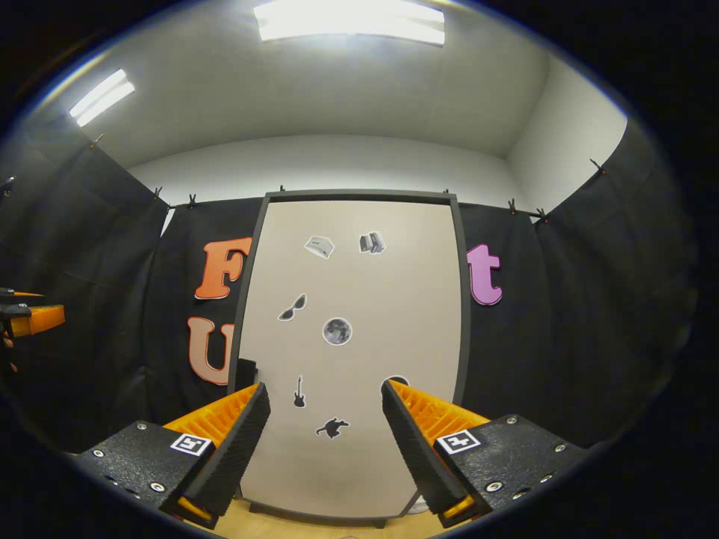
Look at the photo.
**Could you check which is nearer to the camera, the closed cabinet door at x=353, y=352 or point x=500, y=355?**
closed cabinet door at x=353, y=352

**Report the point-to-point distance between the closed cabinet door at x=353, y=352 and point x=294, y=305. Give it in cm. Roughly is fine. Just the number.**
12

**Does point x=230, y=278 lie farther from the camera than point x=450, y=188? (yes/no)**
no

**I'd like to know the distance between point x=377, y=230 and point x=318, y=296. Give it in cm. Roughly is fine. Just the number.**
16

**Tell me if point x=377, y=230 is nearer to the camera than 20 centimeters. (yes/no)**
no

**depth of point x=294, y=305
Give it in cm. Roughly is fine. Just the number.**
37

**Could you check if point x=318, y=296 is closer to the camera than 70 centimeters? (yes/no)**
yes

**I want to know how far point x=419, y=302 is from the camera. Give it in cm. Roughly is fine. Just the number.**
37

